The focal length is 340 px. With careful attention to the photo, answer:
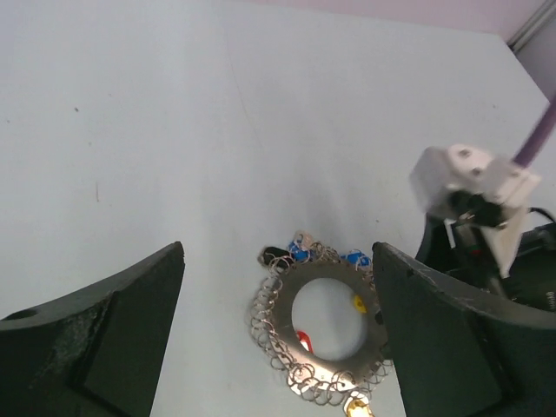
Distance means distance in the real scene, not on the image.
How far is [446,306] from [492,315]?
13mm

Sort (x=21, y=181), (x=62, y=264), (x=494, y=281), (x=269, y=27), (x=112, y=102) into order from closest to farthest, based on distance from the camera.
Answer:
(x=494, y=281) → (x=62, y=264) → (x=21, y=181) → (x=112, y=102) → (x=269, y=27)

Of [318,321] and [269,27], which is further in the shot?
[269,27]

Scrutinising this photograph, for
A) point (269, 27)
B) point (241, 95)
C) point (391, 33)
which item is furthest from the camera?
point (391, 33)

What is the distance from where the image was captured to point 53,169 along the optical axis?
355 mm

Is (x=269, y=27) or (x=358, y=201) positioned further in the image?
(x=269, y=27)

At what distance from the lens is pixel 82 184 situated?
1.170 ft

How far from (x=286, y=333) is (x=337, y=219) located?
0.517 feet

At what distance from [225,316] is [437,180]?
0.769 ft

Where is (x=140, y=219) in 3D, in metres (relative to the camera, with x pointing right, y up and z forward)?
(-0.148, -0.009, 0.356)

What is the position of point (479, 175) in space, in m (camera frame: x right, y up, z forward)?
(0.103, 0.019, 0.175)

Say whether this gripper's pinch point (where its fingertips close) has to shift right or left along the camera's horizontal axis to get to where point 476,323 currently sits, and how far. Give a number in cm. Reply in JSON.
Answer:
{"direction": "right", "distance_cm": 4.3}

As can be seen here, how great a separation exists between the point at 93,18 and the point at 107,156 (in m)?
0.25

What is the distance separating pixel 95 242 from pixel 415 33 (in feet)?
2.41

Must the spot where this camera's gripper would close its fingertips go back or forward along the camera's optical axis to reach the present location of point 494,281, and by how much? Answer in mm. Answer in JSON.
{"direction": "forward", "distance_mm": 43}

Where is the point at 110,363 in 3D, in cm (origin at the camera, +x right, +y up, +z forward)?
(-4.3, -3.9, 8.6)

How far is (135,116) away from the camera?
419 millimetres

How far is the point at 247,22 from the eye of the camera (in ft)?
1.90

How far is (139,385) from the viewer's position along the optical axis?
102 mm

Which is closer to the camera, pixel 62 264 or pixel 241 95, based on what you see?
pixel 62 264

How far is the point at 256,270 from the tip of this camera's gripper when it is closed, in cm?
22.1

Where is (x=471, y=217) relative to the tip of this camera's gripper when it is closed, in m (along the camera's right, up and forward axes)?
(0.105, 0.014, 0.033)

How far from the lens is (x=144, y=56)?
474 millimetres

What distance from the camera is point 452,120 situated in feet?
1.97

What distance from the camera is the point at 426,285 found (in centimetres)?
9.5

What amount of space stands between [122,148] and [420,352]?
0.39 metres

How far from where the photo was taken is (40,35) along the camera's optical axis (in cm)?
44.0
